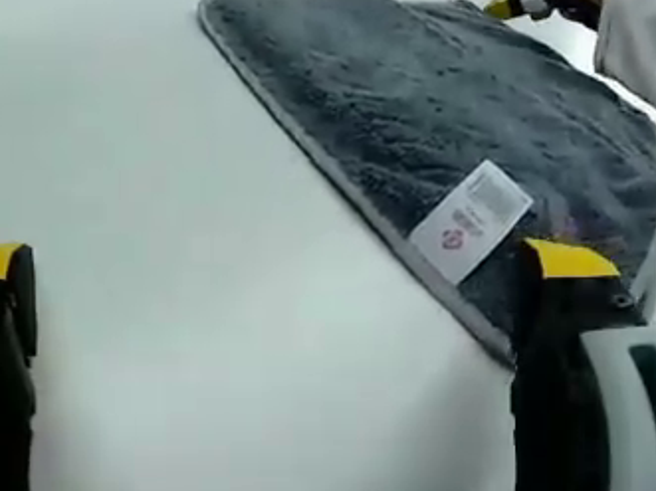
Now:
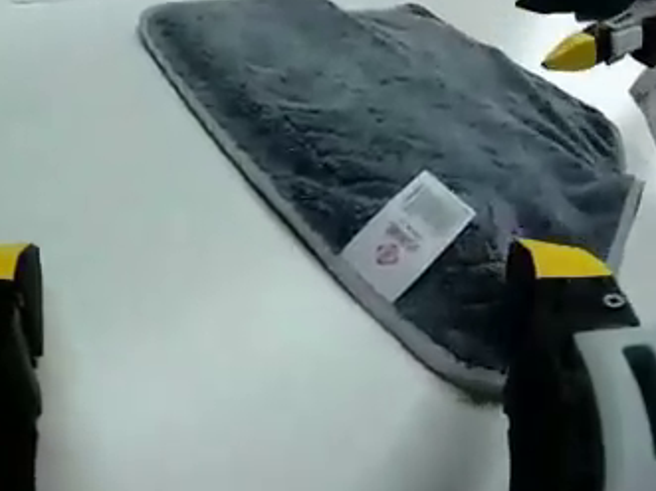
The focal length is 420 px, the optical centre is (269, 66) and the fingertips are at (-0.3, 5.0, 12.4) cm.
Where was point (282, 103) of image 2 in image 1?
[347, 91]
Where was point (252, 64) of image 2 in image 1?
[315, 51]
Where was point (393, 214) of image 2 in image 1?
[458, 201]
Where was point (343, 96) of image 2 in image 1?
[403, 85]
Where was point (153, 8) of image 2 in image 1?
out of view
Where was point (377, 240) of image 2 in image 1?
[443, 225]
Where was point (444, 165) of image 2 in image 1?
[502, 155]
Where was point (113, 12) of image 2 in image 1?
out of view
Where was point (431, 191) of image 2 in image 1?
[492, 179]
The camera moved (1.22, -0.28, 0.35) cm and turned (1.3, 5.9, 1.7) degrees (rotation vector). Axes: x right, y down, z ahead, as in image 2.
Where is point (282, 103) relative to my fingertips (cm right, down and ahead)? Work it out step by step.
Same point in image 1: (347, 91)
Lens distortion: small
Corrected for the turn = (347, 91) rotated by (-1.3, -5.9, -1.7) degrees = (304, 99)
Disparity in x = 304 - 282 = 22 px
Pixels from centre = 304 - 269 = 35 px
Depth = (focal length × move right - pixels from centre × move ahead) / disparity = (420 × 1.22 - 35 × 0.35) / 22 = (512.4 - 12.25) / 22 = 500.15 / 22 = 22.7 cm
Right of the camera = (x - centre x) × depth / focal length = (282 - 269) × 22.7 / 420 = 0.7 cm
Down from the camera = (y - centre y) × depth / focal length = (103 - 66) × 22.7 / 420 = 2.0 cm
From the fingertips = (right, down, depth) - fingertips = (0.7, 2.0, 22.7) - (-0.3, 5.0, 12.4) = (1.0, -3.0, 10.3) cm
Would closing now pinch that exact spot? no
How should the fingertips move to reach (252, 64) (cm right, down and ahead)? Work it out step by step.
Same point in image 1: (315, 51)
Lens distortion: small
Corrected for the turn = (315, 51) rotated by (-1.3, -5.9, -1.7) degrees = (271, 60)
Disparity in x = 271 - 252 = 19 px
Pixels from centre = 271 - 269 = 2 px
Depth = (focal length × move right - pixels from centre × move ahead) / disparity = (420 × 1.22 - 2 × 0.35) / 19 = (512.4 - 0.7) / 19 = 511.7 / 19 = 26.9 cm
Right of the camera = (x - centre x) × depth / focal length = (252 - 269) × 26.9 / 420 = -1.1 cm
Down from the camera = (y - centre y) × depth / focal length = (64 - 66) × 26.9 / 420 = -0.1 cm
From the fingertips = (right, down, depth) - fingertips = (-1.1, -0.1, 26.9) - (-0.3, 5.0, 12.4) = (-0.8, -5.1, 14.5) cm
Would closing now pinch that exact spot? no
